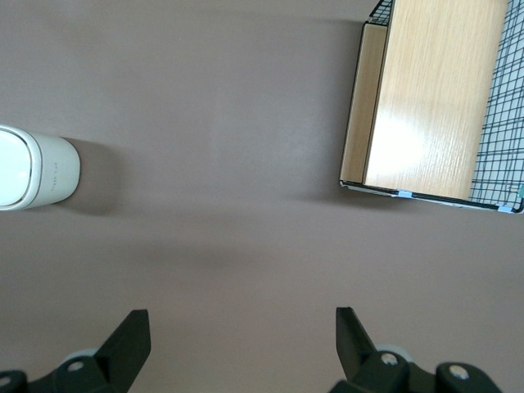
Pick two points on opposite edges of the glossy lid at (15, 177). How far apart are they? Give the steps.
True size ~ 10.0 cm
Endpoints: (15, 135), (15, 202)
Apparent size = 202 - 135 = 67 px
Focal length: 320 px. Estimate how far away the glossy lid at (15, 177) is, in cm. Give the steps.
Depth = focal length * true size / apparent size = 320 * 10.0 / 67 = 47.8 cm
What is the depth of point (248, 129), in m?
0.60
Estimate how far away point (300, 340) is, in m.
0.63
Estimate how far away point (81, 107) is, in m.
0.59
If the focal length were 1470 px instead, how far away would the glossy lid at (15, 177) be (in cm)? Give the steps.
Depth = focal length * true size / apparent size = 1470 * 10.0 / 67 = 219.4 cm
